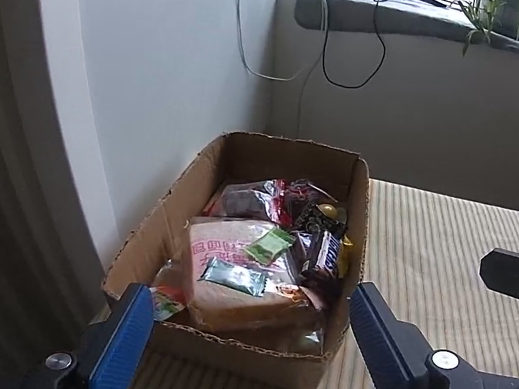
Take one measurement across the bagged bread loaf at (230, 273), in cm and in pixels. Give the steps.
Physical size: about 8.4 cm
Opposite edges: (187, 276), (294, 269)
Size in the image = sqrt((294 - 187)^2 + (276 - 269)^2) = 107 px
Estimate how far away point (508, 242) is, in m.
0.364
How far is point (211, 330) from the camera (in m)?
0.250
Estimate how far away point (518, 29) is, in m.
0.588
